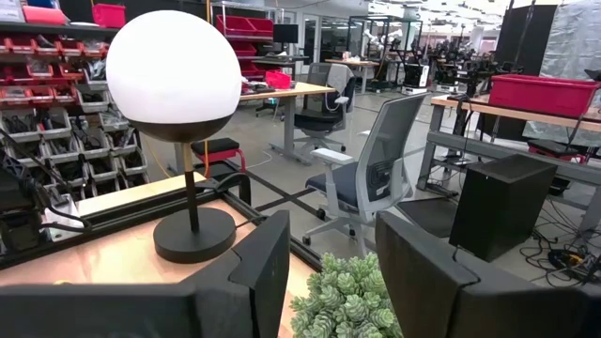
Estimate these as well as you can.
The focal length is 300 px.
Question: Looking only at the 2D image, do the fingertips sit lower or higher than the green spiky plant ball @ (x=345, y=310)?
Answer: The fingertips are higher in the 2D image.

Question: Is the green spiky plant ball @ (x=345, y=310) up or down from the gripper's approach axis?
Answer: Move the gripper down.

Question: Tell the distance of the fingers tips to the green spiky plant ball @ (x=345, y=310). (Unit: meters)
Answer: 0.224 m in a straight line.

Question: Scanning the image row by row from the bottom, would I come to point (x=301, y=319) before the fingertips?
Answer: Yes.

